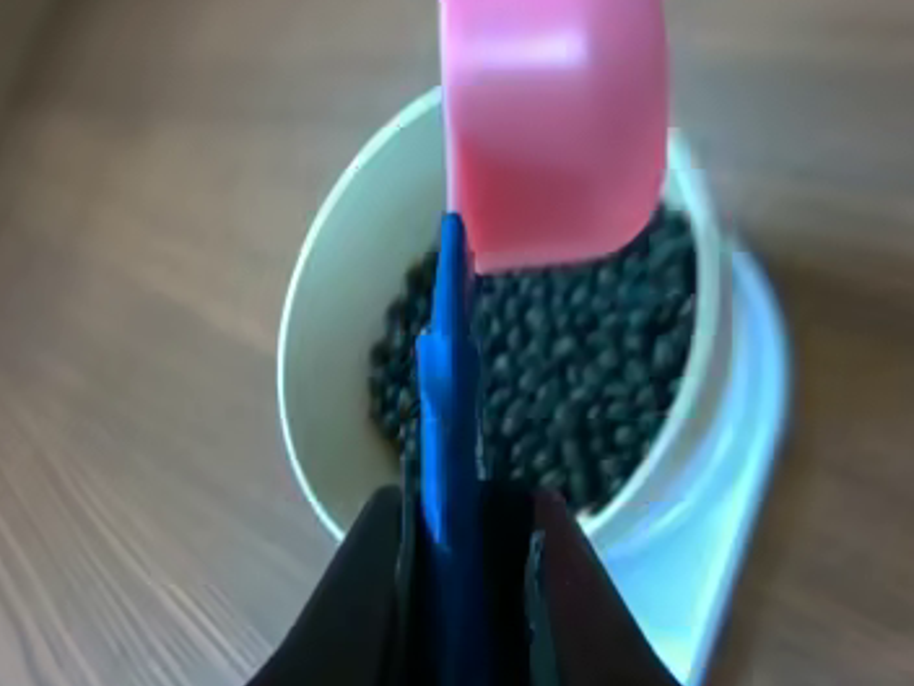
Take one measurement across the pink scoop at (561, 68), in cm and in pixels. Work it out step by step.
Physical size ≈ 3.5 cm
Endpoints: (442, 68), (666, 68)
Apparent size = 666 − 442 = 224 px
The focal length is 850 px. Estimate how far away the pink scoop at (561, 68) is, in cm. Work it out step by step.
Depth = focal length × physical size / apparent size = 850 × 3.5 / 224 = 13.3 cm
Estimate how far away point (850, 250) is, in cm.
30.2
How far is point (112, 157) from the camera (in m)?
0.681
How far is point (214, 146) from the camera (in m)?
0.591
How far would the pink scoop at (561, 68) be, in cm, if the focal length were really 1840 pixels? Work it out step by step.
Depth = focal length × physical size / apparent size = 1840 × 3.5 / 224 = 28.8 cm
